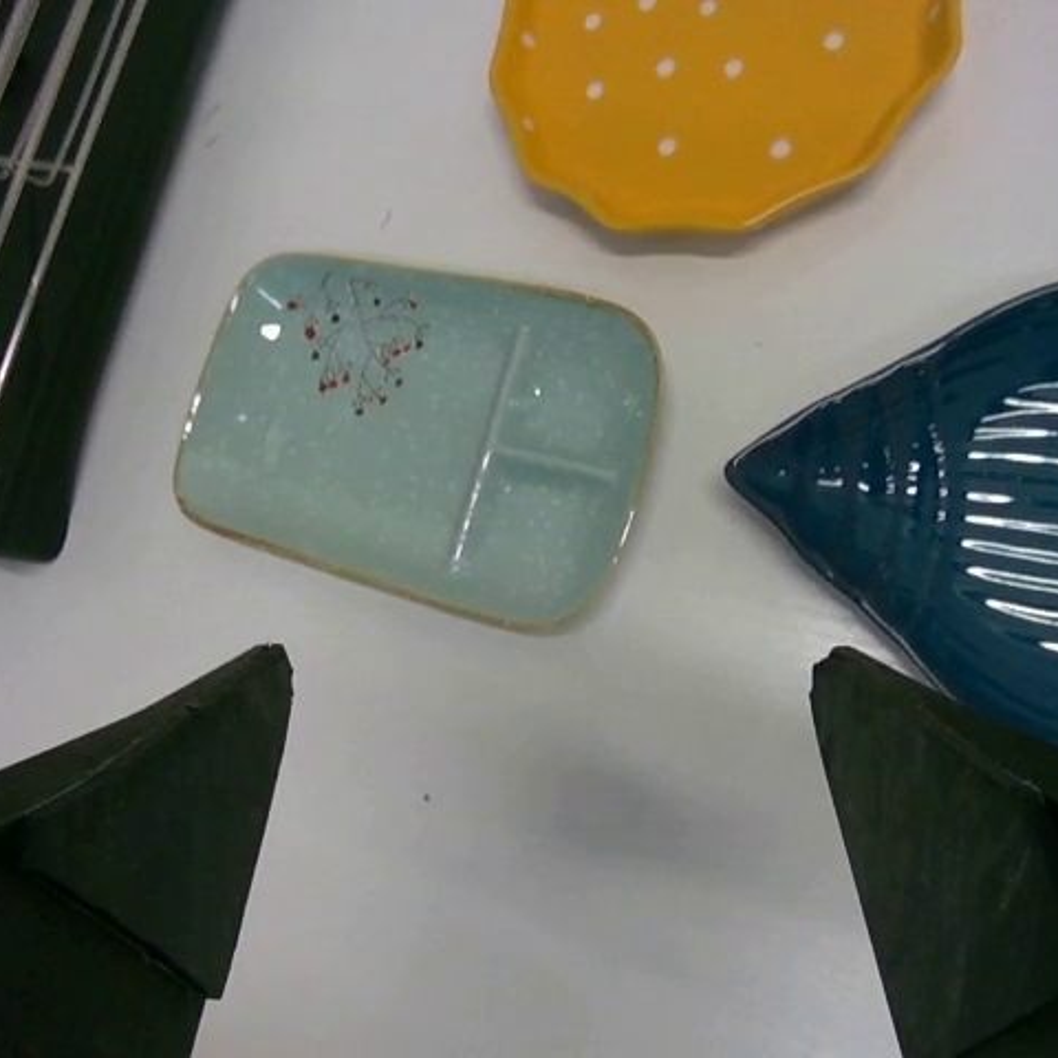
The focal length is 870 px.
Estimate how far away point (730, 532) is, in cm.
33.5
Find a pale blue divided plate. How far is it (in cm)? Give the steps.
Location: (424, 463)
Edge pixels: (372, 583), (472, 277)
Size in the image = sqrt((472 - 372)^2 + (583 - 277)^2) = 322 px
Physical size: about 13.6 cm
Depth = focal length * physical size / size in the image = 870 * 13.6 / 322 = 36.7 cm
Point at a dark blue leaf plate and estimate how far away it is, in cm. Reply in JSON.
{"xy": [1048, 521], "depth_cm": 28.7}
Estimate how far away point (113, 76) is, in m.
0.412
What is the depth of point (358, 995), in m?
0.349
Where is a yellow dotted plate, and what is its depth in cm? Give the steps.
Location: (728, 100)
Edge pixels: (501, 116), (911, 116)
Size in the image = 911 - 501 = 410 px
Physical size: about 16.9 cm
Depth = focal length * physical size / size in the image = 870 * 16.9 / 410 = 35.9 cm
